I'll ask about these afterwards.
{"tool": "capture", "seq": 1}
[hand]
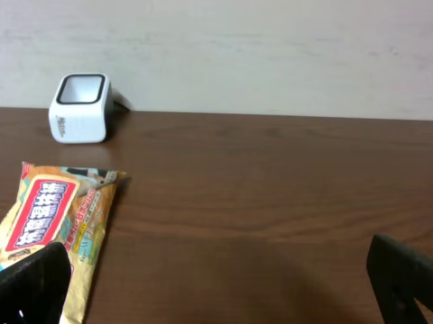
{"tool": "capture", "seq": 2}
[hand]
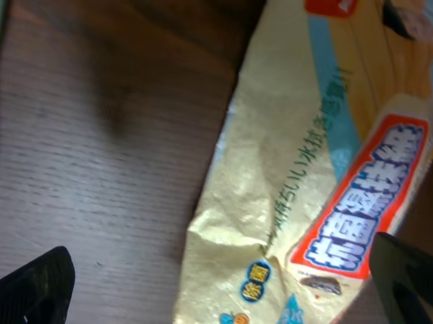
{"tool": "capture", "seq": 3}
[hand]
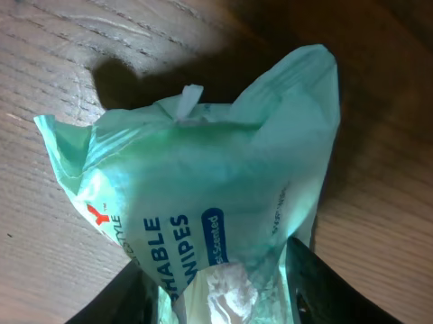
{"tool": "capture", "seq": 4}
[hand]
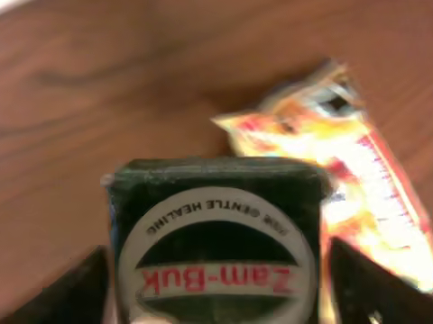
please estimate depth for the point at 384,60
29.8 cm

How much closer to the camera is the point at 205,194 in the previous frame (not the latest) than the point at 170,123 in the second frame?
7.3 cm

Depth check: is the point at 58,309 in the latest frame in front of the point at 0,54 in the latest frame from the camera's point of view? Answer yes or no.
yes

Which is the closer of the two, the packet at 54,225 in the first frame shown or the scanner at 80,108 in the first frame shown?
the packet

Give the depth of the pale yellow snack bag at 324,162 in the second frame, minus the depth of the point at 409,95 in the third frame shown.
3.5 cm

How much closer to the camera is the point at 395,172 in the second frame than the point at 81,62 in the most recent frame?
14.1 cm

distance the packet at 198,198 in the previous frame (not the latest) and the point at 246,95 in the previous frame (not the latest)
2.8 cm

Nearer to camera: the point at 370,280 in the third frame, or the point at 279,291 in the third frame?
the point at 279,291 in the third frame

